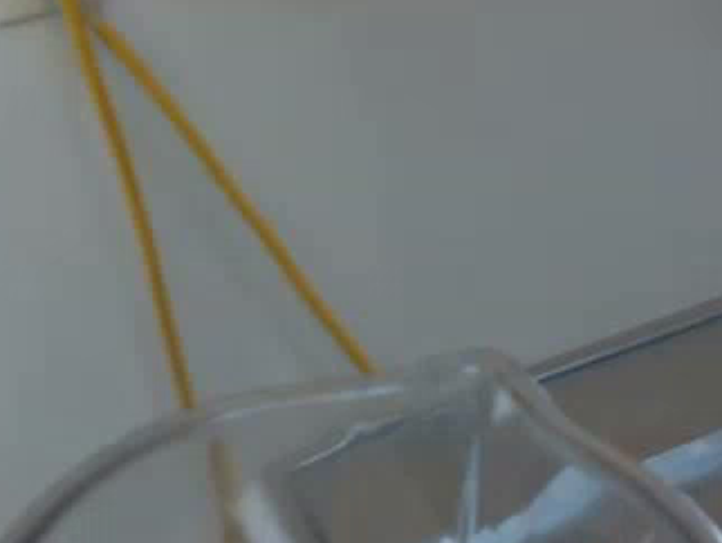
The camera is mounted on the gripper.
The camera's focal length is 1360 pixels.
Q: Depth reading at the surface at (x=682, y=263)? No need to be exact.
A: Approximately 1146 millimetres.
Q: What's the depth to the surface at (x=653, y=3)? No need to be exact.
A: Approximately 1059 millimetres.
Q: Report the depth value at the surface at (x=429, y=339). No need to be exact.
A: Approximately 1079 millimetres.
